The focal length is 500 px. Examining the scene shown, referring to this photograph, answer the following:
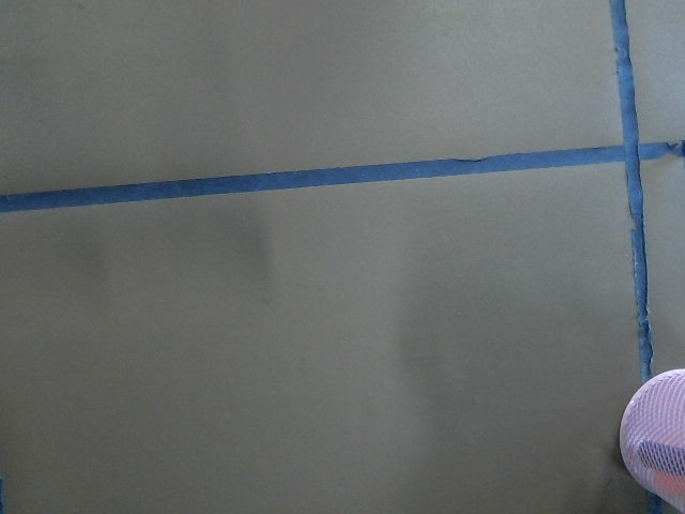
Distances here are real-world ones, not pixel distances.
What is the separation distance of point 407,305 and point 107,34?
0.239 m

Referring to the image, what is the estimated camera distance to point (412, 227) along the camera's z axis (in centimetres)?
30.2

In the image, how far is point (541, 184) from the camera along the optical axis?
306 millimetres

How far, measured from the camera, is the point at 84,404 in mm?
293

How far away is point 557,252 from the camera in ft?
1.009

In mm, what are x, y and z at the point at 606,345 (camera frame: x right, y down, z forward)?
(164, 53, 310)

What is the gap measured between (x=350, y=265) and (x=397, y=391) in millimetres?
82

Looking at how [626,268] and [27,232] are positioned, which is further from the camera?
[626,268]

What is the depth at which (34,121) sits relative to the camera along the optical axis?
0.289 meters

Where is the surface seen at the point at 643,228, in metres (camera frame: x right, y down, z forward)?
(0.188, -0.020, 0.310)

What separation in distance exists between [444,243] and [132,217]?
187 mm

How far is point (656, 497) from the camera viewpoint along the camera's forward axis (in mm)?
313

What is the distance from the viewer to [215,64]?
0.295 m

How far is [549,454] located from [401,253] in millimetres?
156

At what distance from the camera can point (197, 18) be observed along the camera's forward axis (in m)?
0.294

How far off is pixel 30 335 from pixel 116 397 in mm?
61

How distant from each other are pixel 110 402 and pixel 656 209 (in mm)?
353

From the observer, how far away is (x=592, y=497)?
31.1cm

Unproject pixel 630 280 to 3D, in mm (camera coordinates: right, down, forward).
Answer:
(180, 13, 311)
